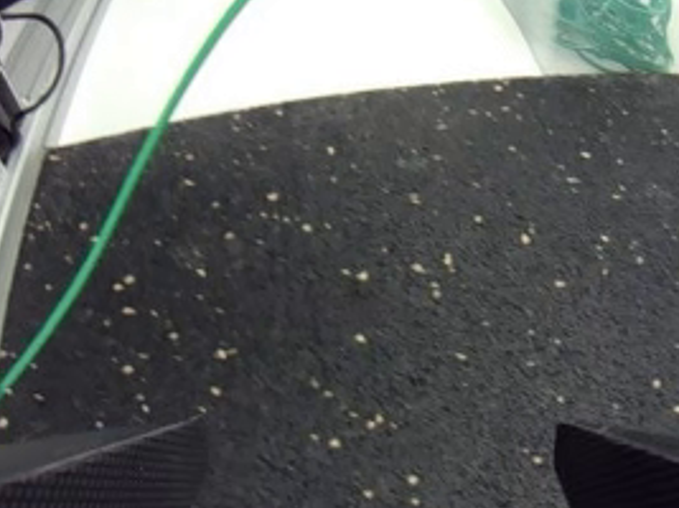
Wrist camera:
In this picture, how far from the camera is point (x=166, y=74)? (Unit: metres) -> The camera is 0.492 metres from point (x=166, y=74).
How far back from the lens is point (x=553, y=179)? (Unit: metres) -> 0.364 metres, roughly.
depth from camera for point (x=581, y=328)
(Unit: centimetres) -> Around 29.9 centimetres.
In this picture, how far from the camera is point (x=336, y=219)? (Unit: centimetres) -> The depth is 35.9 centimetres.
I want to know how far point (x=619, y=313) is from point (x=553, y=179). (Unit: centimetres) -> About 10.6 centimetres.
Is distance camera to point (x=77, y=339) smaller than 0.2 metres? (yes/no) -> no
